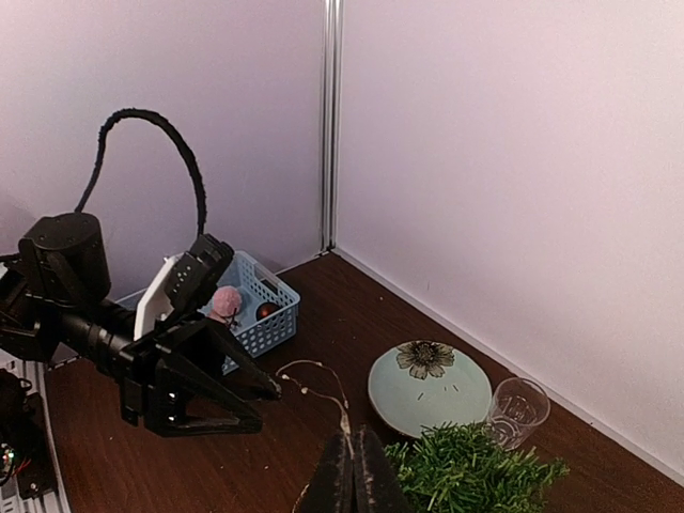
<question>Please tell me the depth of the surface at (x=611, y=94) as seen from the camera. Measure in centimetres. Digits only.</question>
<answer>35.2</answer>
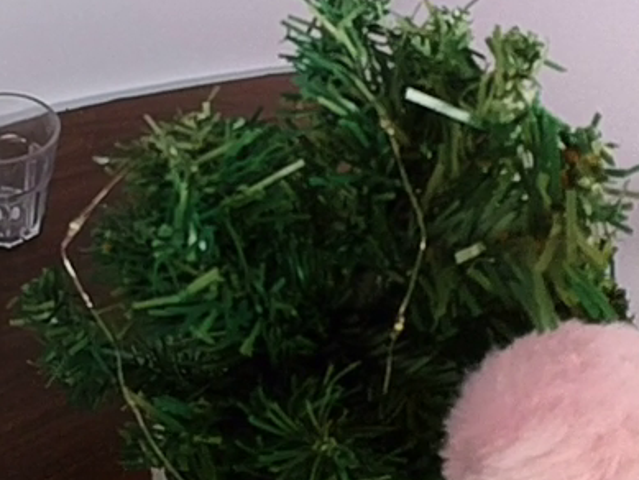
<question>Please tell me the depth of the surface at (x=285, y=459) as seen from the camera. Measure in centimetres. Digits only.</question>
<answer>12.6</answer>
